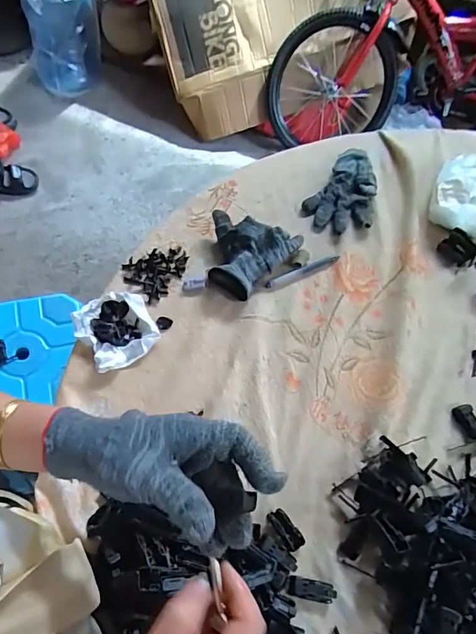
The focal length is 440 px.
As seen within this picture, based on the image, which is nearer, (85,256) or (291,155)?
(291,155)

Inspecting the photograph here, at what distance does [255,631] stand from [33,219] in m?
1.788

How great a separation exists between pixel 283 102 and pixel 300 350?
5.734 ft

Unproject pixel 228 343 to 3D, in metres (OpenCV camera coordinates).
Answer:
(-0.015, 0.040, 0.604)

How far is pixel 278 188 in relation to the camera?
0.773m

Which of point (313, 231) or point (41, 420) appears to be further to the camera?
point (313, 231)

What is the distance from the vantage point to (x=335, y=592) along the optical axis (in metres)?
0.448

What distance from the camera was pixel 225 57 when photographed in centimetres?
199.7

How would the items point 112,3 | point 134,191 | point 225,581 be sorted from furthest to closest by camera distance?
1. point 112,3
2. point 134,191
3. point 225,581

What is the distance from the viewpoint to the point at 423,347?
62.8 cm

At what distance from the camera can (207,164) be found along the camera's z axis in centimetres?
205.5

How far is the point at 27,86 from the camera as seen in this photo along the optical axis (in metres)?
2.240

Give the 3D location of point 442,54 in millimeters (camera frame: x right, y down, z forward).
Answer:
(786, -1008, 2026)

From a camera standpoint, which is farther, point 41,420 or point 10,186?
point 10,186

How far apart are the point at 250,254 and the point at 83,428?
1.353ft

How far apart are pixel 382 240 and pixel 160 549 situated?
551mm

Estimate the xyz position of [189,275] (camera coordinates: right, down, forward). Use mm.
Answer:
(-73, -54, 653)

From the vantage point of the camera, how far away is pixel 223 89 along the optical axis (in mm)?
2027

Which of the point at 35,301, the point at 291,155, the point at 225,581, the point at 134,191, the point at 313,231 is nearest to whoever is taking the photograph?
the point at 225,581

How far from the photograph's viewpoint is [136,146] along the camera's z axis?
2.063m

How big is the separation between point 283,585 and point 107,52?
8.596ft

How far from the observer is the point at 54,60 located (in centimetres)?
204.6

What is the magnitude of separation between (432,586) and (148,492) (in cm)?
34.7
